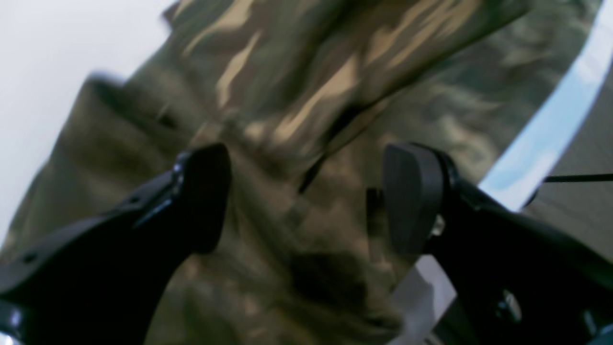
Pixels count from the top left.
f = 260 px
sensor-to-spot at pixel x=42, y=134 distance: 14 cm
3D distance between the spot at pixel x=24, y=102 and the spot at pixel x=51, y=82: 2 cm
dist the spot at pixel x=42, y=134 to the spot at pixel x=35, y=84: 3 cm
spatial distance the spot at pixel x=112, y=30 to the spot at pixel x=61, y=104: 5 cm
